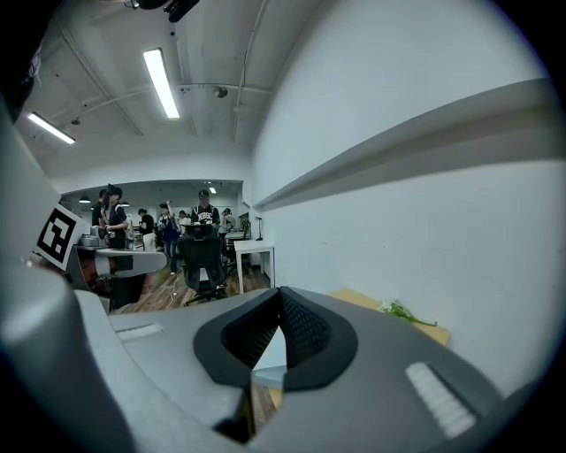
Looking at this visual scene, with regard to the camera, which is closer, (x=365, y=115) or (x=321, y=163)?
(x=365, y=115)

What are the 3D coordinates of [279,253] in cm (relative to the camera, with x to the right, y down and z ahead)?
(-1.6, 39.6, 183.7)

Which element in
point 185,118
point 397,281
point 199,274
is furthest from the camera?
point 185,118

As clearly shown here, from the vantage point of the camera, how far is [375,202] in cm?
57.3

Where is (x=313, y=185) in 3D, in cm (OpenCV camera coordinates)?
(26.2, -32.1, 104.5)

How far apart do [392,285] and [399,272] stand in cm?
7.7

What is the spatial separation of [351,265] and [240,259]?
5.006 feet

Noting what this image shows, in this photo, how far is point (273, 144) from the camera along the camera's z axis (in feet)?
4.73

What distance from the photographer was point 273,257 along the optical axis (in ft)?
6.67

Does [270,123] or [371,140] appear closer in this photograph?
[371,140]

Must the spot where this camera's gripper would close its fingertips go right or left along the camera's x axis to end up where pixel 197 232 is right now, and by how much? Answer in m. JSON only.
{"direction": "left", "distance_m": 0.854}

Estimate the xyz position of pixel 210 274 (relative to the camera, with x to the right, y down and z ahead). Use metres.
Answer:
(-0.835, 0.585, 1.419)

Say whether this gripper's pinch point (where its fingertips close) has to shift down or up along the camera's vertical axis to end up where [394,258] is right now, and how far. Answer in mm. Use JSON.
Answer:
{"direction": "down", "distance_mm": 99}

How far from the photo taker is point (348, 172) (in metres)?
0.71

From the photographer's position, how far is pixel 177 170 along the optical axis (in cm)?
236.5

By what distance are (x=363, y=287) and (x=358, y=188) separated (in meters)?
0.56

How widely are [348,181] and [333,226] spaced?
0.30 meters

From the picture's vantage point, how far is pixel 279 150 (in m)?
1.29

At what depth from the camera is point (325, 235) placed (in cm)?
95.1

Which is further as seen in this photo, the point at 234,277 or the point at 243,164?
the point at 243,164

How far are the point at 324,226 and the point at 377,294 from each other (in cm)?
55.5

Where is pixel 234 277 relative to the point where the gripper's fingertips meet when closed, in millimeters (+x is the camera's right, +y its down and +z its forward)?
(-917, 995, 2397)

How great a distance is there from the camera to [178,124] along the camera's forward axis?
2.15 meters

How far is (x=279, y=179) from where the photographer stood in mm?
1318

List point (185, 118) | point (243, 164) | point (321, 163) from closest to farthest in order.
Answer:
point (321, 163) < point (185, 118) < point (243, 164)

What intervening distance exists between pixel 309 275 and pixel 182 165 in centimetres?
322.4

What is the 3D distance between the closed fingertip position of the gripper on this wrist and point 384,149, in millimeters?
726
